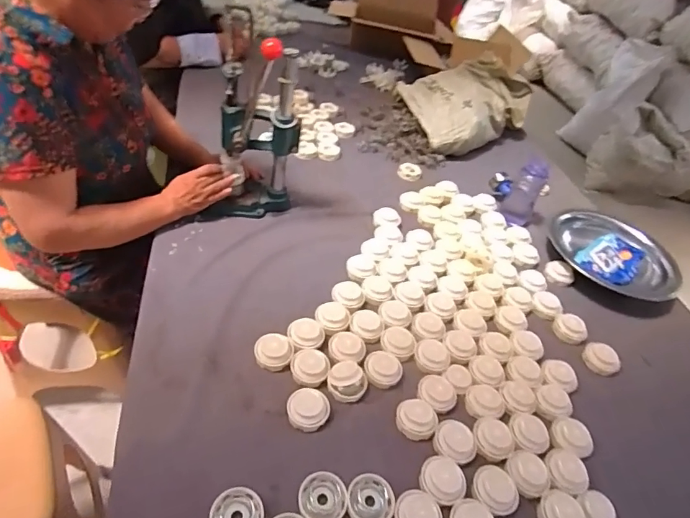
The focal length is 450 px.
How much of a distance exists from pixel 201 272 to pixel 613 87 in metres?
2.522

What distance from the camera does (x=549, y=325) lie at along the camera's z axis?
851mm

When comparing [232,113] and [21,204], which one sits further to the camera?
[232,113]

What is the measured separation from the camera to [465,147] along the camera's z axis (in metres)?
1.214

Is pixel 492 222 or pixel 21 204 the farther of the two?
pixel 492 222

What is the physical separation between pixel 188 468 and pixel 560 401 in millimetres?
557

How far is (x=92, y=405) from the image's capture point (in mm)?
1180

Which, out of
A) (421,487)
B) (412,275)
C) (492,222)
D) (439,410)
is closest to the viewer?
(421,487)

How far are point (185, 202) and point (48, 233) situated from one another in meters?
0.232

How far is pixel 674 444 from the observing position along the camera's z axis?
74.7cm

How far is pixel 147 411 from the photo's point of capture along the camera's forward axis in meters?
0.631

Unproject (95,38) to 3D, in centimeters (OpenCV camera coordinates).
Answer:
(-41.6, -36.7, 74.5)

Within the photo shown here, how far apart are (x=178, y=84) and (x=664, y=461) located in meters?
1.472

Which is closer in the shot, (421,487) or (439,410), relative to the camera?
(421,487)

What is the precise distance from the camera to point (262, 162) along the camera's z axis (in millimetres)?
1005

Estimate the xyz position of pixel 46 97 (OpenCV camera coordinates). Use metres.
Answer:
(-0.439, -0.238, 0.657)

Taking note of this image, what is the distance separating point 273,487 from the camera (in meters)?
0.561

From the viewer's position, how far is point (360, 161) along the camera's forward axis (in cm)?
115.1

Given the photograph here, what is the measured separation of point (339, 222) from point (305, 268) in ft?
0.553

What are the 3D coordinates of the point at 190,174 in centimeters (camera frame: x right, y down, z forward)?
(-29.6, -16.1, 85.4)

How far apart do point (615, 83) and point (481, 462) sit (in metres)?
2.507

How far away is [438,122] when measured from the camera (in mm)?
1207

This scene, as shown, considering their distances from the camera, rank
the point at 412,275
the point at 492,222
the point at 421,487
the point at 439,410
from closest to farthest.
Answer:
1. the point at 421,487
2. the point at 439,410
3. the point at 412,275
4. the point at 492,222
